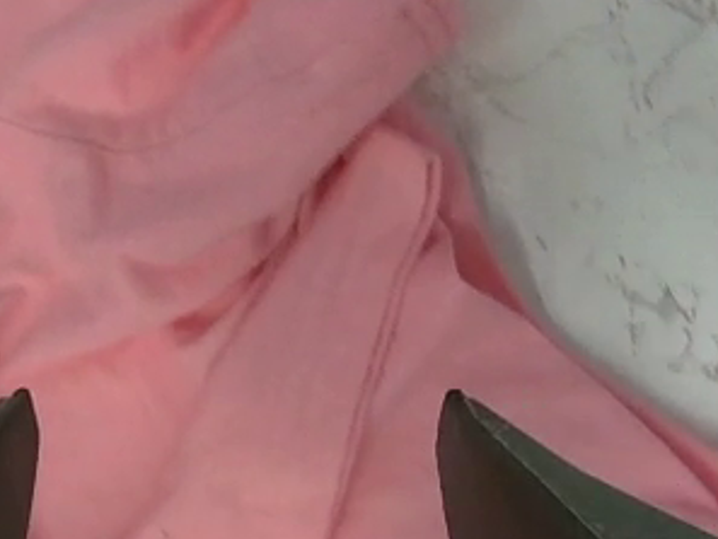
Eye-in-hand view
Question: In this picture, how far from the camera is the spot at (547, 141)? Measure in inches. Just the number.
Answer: 10.3

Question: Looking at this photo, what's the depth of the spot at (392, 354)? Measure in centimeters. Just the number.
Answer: 27.5

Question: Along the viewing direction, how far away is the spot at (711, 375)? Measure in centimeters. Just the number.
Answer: 24.7

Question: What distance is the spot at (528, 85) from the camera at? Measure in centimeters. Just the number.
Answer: 26.3

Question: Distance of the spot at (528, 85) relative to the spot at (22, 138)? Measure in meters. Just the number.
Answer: 0.175

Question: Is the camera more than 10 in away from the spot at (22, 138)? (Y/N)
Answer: Y

